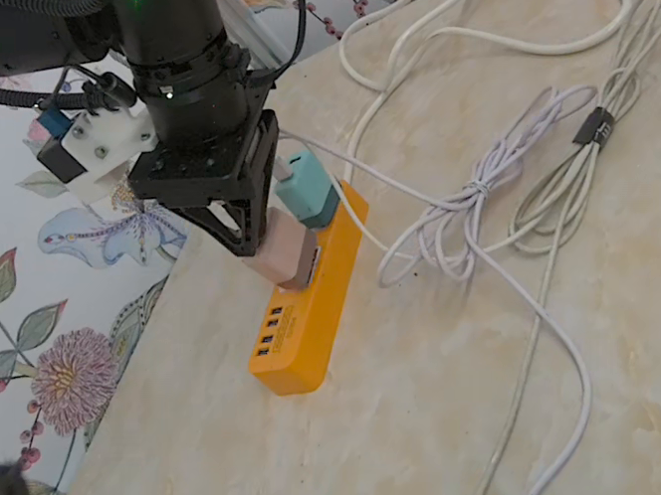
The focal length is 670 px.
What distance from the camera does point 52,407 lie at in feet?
2.191

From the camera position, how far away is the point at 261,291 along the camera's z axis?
1.977 feet

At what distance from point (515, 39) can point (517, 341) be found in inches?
10.85

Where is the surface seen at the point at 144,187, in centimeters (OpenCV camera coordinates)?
(-10.2, -3.4, 37.6)

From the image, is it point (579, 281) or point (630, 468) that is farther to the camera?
point (579, 281)

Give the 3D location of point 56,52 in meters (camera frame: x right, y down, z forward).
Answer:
(-0.135, -0.092, 0.325)

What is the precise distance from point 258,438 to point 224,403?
2.34 inches

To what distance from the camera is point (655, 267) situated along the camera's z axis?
13.99 inches

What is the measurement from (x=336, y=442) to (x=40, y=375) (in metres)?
0.350

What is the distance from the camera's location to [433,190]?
0.517 metres

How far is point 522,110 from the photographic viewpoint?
49.4 centimetres

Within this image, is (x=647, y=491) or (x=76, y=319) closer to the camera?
(x=647, y=491)

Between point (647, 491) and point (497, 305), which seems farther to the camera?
point (497, 305)

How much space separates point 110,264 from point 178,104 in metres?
0.429

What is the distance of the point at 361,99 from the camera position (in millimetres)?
677

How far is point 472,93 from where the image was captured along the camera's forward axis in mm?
554

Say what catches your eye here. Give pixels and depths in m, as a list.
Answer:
- pink adapter (288, 256): 0.495 m

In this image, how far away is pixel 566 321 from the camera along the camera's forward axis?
14.79 inches
